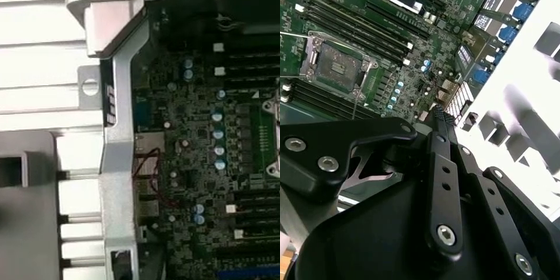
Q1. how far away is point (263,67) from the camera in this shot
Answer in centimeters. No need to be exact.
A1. around 35 cm

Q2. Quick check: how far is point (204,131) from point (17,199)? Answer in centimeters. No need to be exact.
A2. around 18 cm

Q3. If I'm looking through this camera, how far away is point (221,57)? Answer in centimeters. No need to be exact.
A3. around 35 cm

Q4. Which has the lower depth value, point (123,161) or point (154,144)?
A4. point (123,161)

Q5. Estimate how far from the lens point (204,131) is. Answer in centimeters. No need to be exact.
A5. around 36 cm

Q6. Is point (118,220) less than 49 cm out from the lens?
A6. yes

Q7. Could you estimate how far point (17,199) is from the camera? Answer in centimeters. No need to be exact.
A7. around 39 cm

